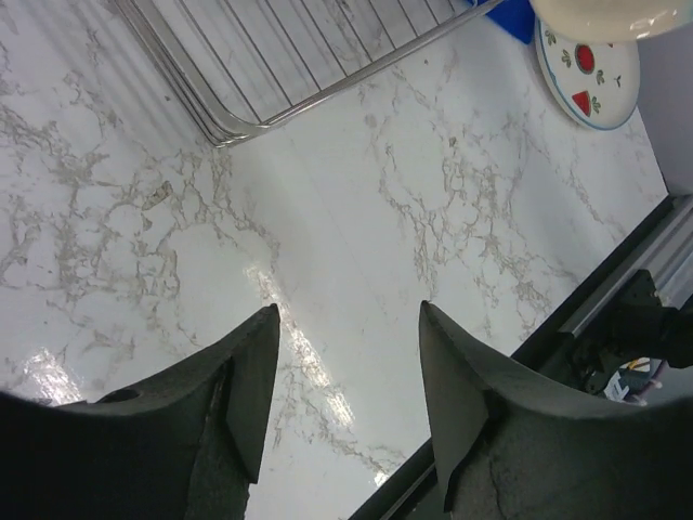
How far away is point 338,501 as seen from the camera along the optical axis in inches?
13.73

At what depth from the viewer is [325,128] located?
362mm

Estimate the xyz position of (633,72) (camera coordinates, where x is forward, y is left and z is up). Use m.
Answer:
(0.574, -0.385, 0.259)

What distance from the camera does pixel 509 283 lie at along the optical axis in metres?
0.456

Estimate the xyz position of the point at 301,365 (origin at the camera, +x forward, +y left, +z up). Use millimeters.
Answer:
(340, 41, -83)

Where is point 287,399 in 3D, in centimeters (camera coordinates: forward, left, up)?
(33.3, 5.1, -10.8)

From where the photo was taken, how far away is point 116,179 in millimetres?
285

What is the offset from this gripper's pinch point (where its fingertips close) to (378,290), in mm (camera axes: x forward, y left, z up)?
(229, -25, -7)

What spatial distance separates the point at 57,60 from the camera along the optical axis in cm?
27.3

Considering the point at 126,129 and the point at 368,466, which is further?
the point at 368,466

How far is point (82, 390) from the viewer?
0.269 meters

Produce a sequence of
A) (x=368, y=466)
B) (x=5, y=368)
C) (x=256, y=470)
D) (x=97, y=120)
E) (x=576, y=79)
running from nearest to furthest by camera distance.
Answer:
1. (x=256, y=470)
2. (x=5, y=368)
3. (x=97, y=120)
4. (x=368, y=466)
5. (x=576, y=79)

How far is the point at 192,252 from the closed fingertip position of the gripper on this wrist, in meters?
0.195

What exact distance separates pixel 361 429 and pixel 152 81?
0.316 meters

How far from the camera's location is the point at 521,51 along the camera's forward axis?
487 mm

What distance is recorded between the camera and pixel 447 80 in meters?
0.431

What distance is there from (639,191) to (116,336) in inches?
25.85

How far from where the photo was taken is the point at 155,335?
0.291m

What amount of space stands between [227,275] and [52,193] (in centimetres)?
12.2

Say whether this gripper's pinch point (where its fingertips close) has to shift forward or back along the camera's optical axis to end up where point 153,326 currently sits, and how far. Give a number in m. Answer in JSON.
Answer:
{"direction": "forward", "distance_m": 0.141}

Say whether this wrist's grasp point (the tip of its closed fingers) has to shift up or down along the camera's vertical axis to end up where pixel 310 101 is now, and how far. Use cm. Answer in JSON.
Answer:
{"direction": "up", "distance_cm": 14.0}

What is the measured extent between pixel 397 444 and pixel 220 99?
1.068ft

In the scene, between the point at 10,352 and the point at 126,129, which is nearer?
the point at 10,352

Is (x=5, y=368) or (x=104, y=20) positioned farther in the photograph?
(x=104, y=20)

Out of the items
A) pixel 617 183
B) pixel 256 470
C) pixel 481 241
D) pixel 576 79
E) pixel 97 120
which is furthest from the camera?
pixel 617 183

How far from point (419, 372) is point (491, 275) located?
130mm

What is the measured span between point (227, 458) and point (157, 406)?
0.101ft
